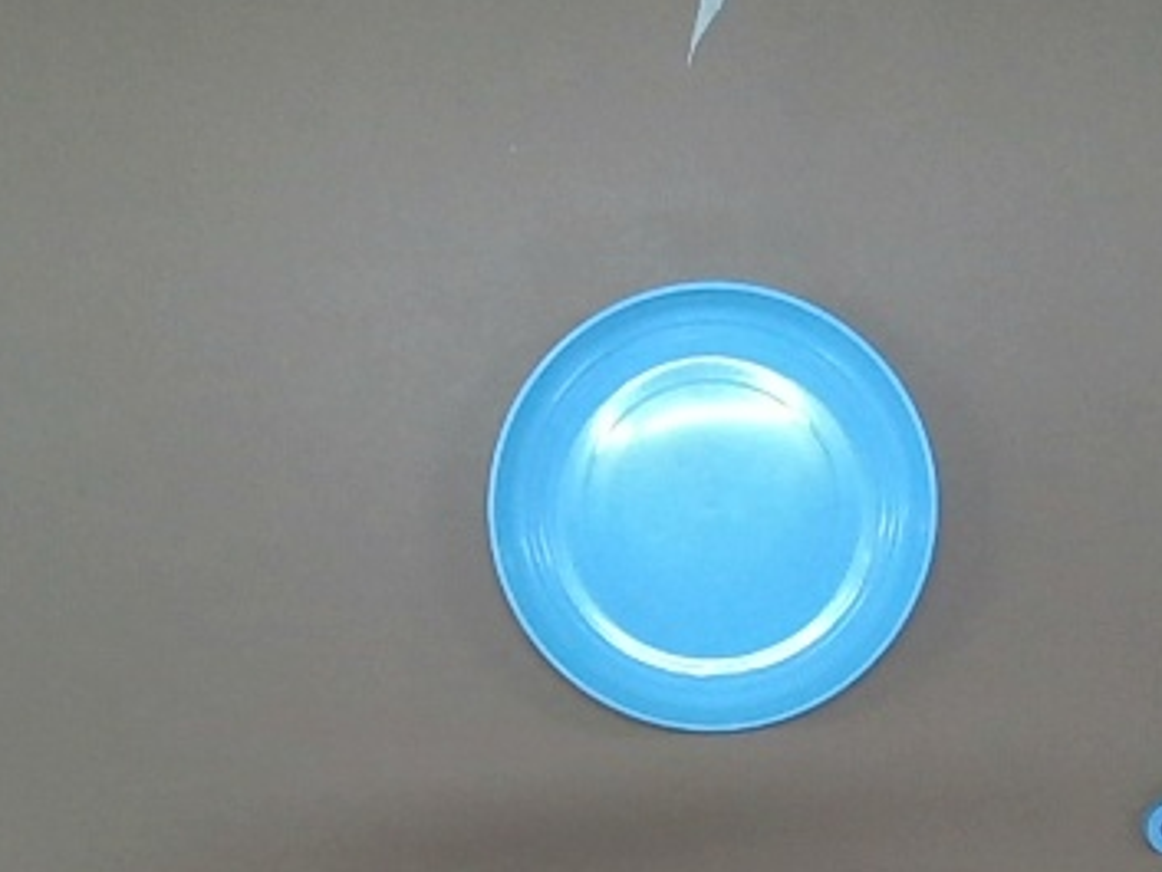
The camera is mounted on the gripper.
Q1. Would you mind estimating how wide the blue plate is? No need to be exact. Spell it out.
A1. Twenty centimetres.

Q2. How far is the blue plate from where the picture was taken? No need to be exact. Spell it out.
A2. Fifty-eight centimetres.

